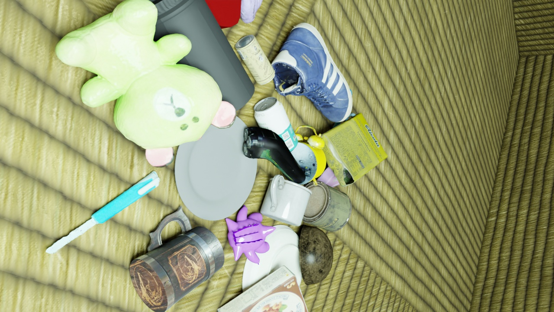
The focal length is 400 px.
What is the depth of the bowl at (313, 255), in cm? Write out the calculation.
Edges: (312, 226), (316, 283)
Actual size ≈ 11.9 cm
Size in pixels = √((316 - 312)² + (283 - 226)²) = 57 px
Distance = focal length × actual size / size in pixels = 400 × 11.9 / 57 = 83.5 cm
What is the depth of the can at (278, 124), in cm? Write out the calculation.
Edges: (264, 98), (291, 151)
Actual size ≈ 10.9 cm
Size in pixels = √((291 - 264)² + (151 - 98)²) = 59 px
Distance = focal length × actual size / size in pixels = 400 × 10.9 / 59 = 73.9 cm
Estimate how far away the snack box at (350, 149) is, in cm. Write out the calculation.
Edges: (334, 126), (364, 174)
Actual size ≈ 12.2 cm
Size in pixels = √((364 - 334)² + (174 - 126)²) = 57 px
Distance = focal length × actual size / size in pixels = 400 × 12.2 / 57 = 85.6 cm
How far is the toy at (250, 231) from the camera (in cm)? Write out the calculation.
Edges: (256, 212), (256, 263)
Actual size ≈ 9.0 cm
Size in pixels = 263 - 212 = 51 px
Distance = focal length × actual size / size in pixels = 400 × 9.0 / 51 = 70.6 cm
